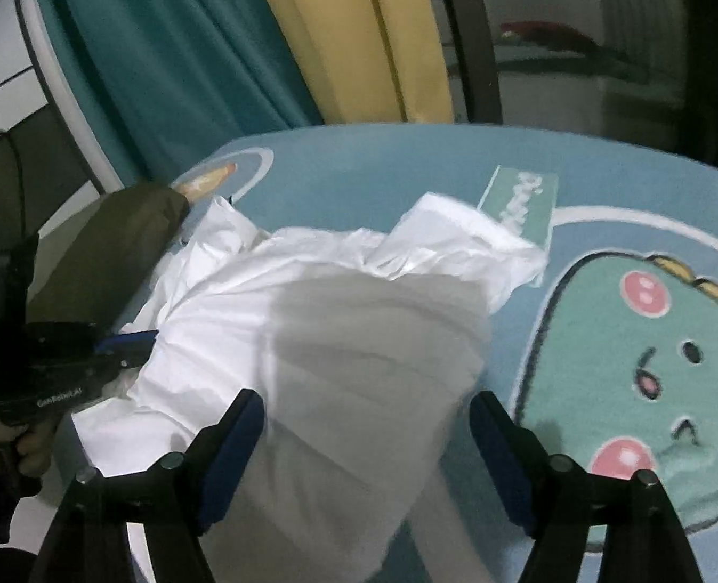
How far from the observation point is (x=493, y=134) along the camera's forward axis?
32.8 centimetres

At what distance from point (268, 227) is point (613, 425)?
30.7 centimetres

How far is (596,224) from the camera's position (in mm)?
187

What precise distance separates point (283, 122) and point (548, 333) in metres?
0.56

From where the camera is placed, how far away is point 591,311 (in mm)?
144

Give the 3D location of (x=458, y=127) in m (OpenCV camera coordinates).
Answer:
(0.123, -0.209, 0.363)

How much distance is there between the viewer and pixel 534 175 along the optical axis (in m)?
0.25

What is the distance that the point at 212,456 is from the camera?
0.08 m

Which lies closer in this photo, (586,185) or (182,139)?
(586,185)

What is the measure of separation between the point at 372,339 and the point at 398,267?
0.175 ft

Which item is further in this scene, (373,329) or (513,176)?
(513,176)

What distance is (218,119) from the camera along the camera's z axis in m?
0.59

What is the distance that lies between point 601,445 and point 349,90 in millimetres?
528

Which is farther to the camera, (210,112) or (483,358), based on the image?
(210,112)

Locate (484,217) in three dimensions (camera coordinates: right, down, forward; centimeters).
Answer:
(8.1, -4.9, 19.7)

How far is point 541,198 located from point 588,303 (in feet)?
0.36

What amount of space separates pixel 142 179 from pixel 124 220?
1.210 feet

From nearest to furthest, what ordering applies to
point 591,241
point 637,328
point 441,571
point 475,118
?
point 441,571, point 637,328, point 591,241, point 475,118

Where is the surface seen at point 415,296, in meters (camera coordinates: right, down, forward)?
(0.030, 0.002, 0.172)

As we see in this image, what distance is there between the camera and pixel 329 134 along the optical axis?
460mm

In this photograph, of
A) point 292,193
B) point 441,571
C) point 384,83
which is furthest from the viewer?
point 384,83

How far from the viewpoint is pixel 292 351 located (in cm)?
15.7

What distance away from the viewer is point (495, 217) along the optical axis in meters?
0.22
